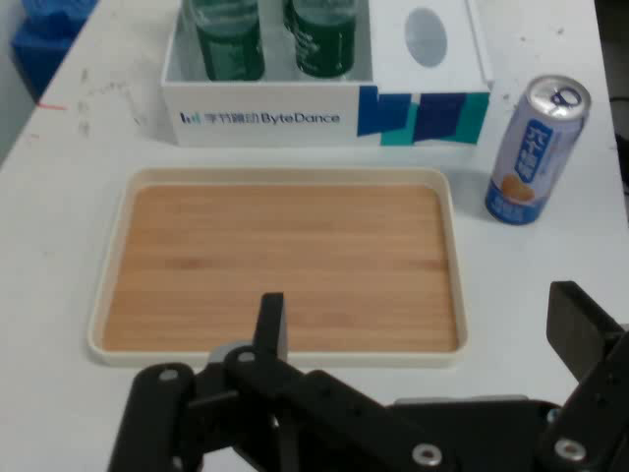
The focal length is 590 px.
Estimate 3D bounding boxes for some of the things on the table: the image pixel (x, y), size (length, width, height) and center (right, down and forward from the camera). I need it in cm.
- blue beverage can: [539, 141], [4.9, 4.7, 13.2], [17.8, -6.4, 49.8] cm

